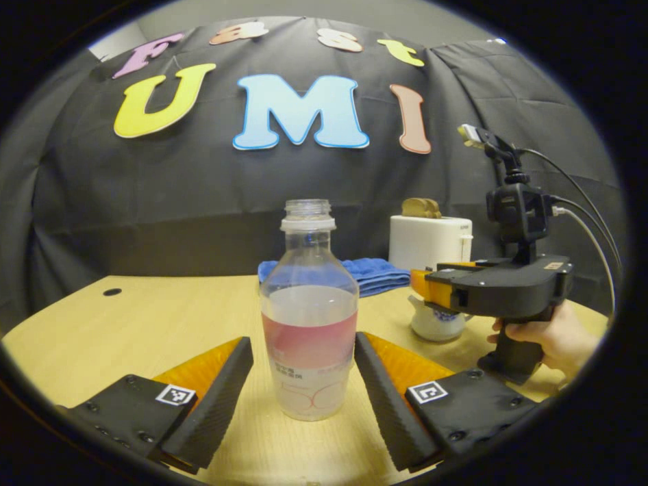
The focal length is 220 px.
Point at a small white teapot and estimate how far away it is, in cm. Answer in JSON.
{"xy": [438, 326], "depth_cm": 21.6}
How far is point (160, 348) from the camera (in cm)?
23.2
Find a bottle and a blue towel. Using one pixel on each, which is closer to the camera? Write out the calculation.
Bottle: pixel (307, 288), depth ≈ 11.4 cm
Blue towel: pixel (377, 276), depth ≈ 42.0 cm
Compare the depths: 11.4 < 42.0
Answer: bottle
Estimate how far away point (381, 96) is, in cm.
50.3
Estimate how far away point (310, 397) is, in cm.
12.0
